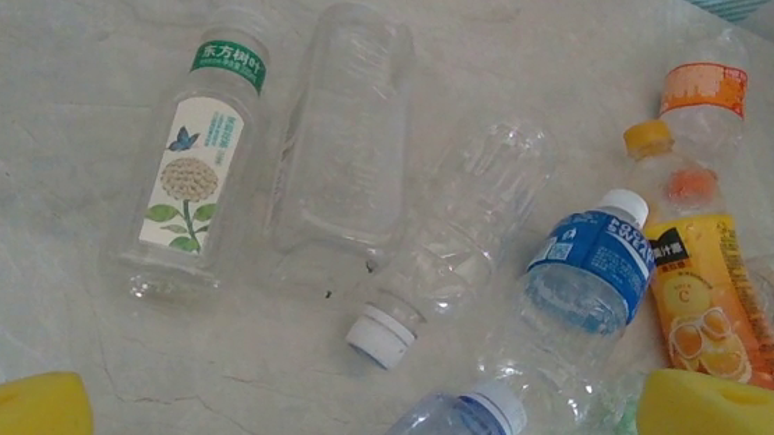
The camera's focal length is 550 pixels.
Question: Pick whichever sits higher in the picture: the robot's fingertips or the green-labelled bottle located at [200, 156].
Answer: the green-labelled bottle located at [200, 156]

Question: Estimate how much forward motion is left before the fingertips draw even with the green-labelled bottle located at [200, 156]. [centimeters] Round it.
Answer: 16

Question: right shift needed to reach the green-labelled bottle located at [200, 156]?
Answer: no

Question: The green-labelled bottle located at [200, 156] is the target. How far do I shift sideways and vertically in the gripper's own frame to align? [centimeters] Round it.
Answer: left 7, down 2

